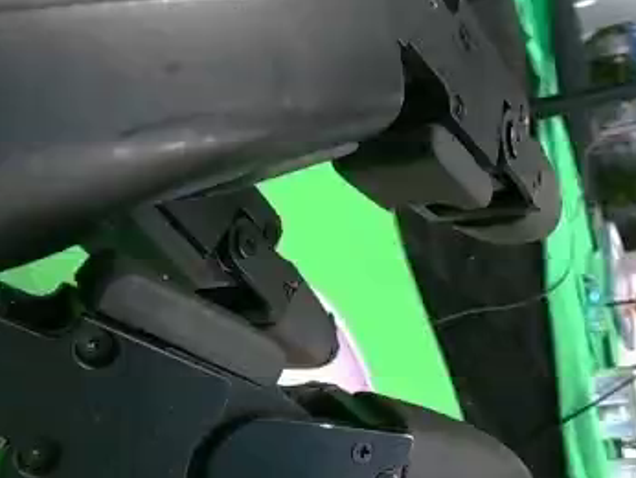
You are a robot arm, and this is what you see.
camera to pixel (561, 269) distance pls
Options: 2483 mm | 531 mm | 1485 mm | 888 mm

888 mm

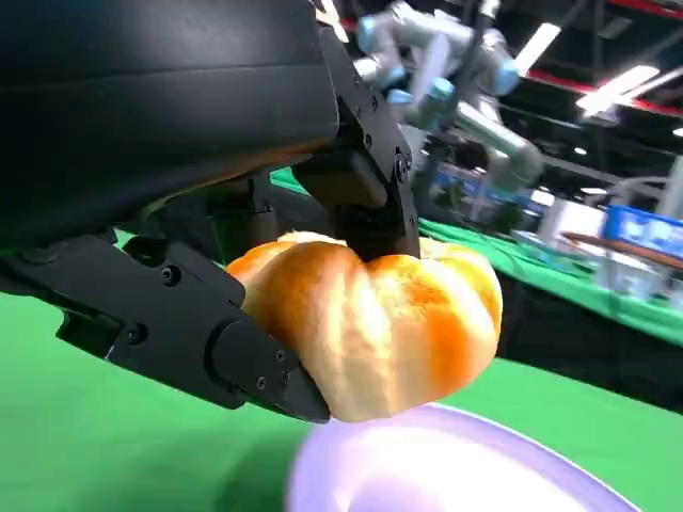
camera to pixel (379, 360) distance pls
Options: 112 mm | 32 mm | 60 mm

112 mm

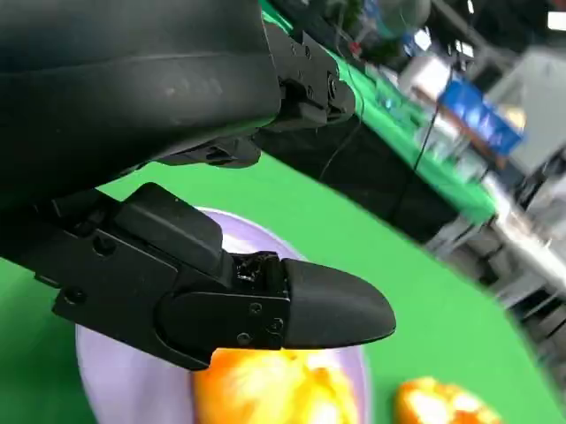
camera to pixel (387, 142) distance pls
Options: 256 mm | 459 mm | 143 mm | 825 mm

825 mm

